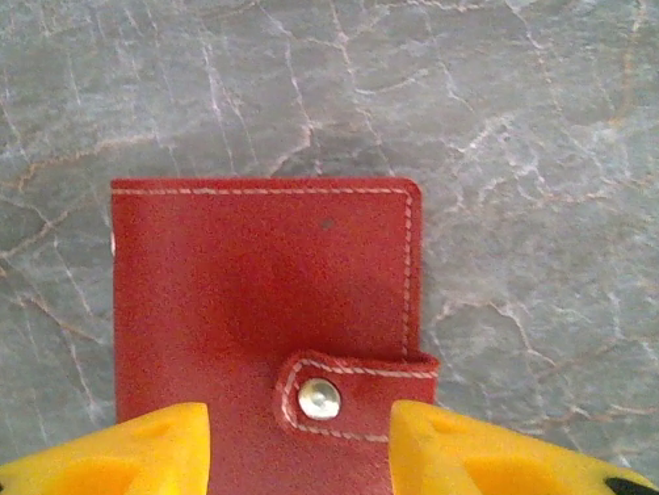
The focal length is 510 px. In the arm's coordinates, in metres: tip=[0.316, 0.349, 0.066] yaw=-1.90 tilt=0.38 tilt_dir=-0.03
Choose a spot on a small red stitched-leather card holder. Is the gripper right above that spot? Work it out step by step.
Small red stitched-leather card holder: at (257, 288)
Spot straight below the gripper: (316, 356)
Gap right in the picture ≈ -0.015 m
Gap up in the picture ≈ 0.017 m
Picture right, in the arm's axes = (cos(yaw), sin(yaw)) = (cos(-1.90), sin(-1.90)) = (-0.323, -0.946)
Picture up, in the arm's axes = (-sin(yaw), cos(yaw)) = (0.946, -0.323)
Move = gap right × picture right + gap up × picture up = -0.015 × (-0.323, -0.946) + 0.017 × (0.946, -0.323) = (0.021, 0.009) m
Goal = tip + move = (0.316, 0.349) + (0.021, 0.009) = (0.337, 0.358) m
Length of the move = √(0.021² + 0.009²) = 0.023 m
Lined up (within 0.02 m)? 0.023 ≥ 0.02, so no
